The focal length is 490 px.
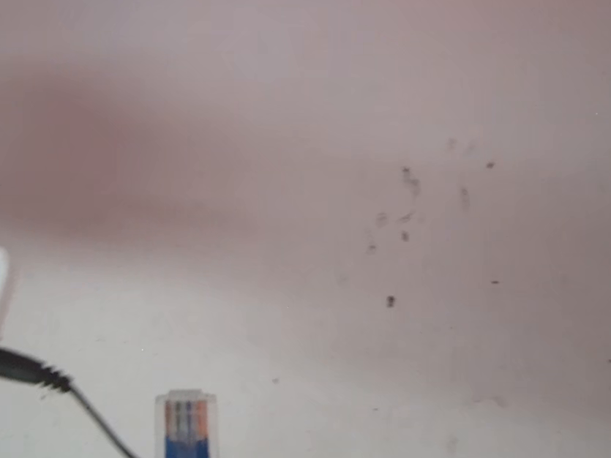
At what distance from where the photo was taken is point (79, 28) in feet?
1.195

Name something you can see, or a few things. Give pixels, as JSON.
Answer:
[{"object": "thin black power cord", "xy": [25, 372]}]

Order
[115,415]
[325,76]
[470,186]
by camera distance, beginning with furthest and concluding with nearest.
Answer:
[325,76]
[470,186]
[115,415]

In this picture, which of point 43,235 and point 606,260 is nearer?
point 606,260

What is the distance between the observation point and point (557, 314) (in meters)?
0.256

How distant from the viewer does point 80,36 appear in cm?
36.1

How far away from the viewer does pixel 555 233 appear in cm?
27.3

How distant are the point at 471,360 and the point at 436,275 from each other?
1.65 inches

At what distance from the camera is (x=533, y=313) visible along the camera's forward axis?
257mm

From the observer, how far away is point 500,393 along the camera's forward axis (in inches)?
9.51

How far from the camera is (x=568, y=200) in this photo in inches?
11.02

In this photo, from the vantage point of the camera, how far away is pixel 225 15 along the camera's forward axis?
0.355 metres

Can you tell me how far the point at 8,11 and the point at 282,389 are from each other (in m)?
0.361

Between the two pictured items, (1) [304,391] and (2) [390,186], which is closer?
(1) [304,391]

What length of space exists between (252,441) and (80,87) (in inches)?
10.21

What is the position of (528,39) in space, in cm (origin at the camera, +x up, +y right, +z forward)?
(9.3, 11.4, 32.3)

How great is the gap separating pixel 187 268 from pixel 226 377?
0.064 m

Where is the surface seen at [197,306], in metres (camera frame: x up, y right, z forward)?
(-0.041, -0.061, 0.266)
